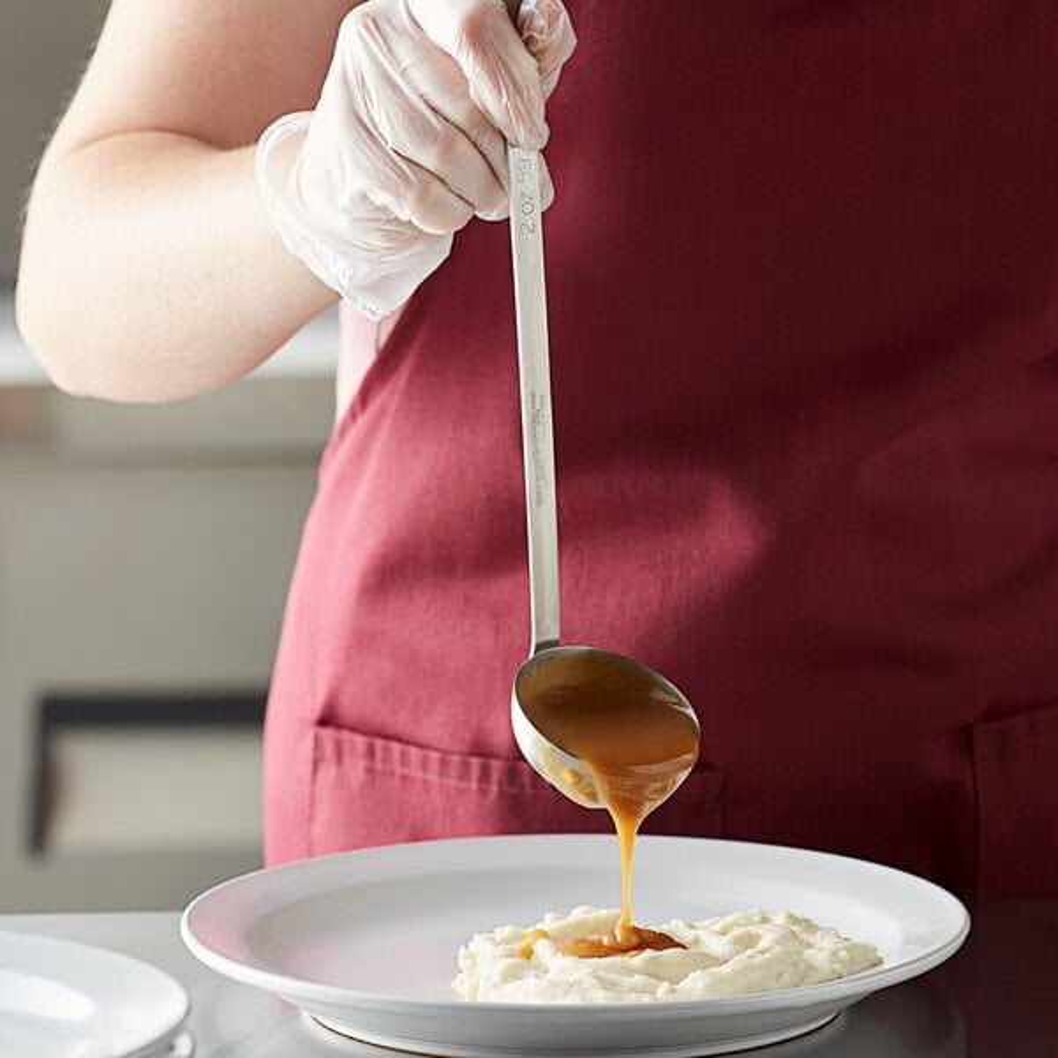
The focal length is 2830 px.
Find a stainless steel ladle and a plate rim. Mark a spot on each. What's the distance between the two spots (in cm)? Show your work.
Stainless steel ladle: pixel (545, 522), depth ≈ 100.9 cm
Plate rim: pixel (582, 1013), depth ≈ 84.9 cm
Difference across the image ≈ 14.8 cm
Depth difference = 100.9 - 84.9 = 16.0 cm
Distance = √(difference across the image² + depth difference²) = √(14.8² + 16.0²) = 21.8 cm
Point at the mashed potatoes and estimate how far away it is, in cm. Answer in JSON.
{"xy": [656, 970], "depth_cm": 92.8}
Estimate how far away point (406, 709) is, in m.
1.162
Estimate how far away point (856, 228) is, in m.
1.140
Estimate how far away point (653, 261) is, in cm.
114.0
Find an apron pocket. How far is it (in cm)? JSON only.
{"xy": [461, 796], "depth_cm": 113.9}
